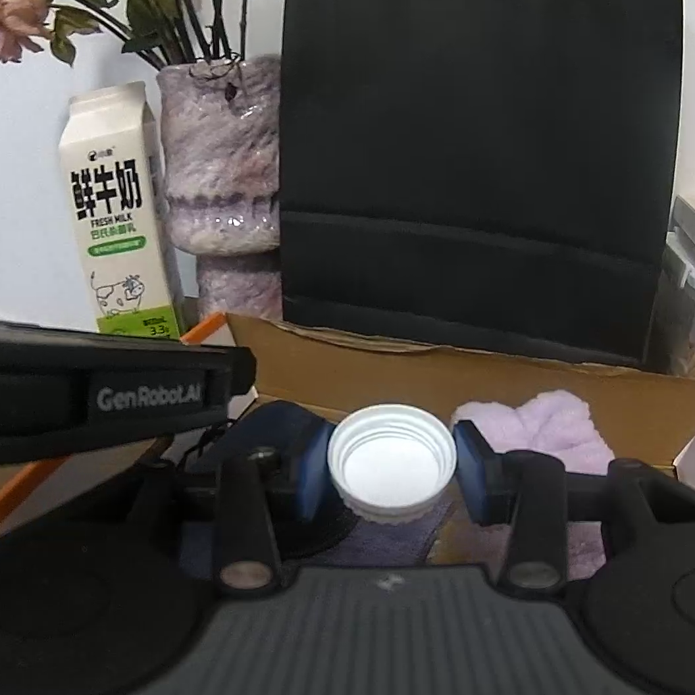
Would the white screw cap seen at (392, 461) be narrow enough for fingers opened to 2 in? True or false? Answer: True.
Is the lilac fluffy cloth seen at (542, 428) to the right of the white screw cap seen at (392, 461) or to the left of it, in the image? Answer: Right.
